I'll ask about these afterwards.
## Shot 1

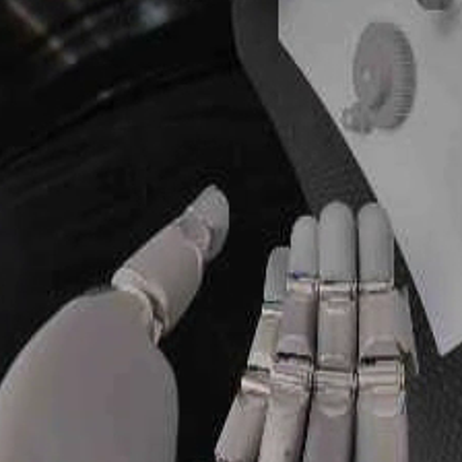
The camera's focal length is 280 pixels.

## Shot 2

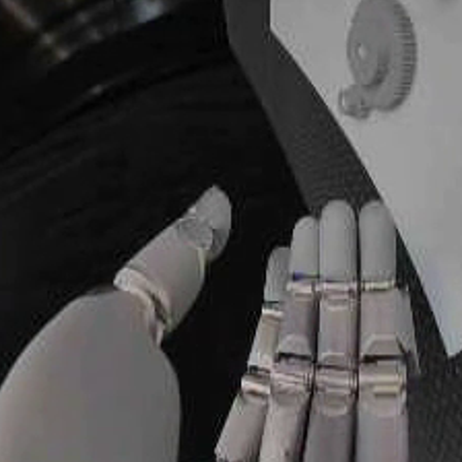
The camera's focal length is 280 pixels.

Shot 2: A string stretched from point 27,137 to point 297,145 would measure 60.9 inches.
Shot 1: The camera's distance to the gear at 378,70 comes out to 6.7 inches.
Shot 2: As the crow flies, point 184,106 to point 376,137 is 42.4 inches.
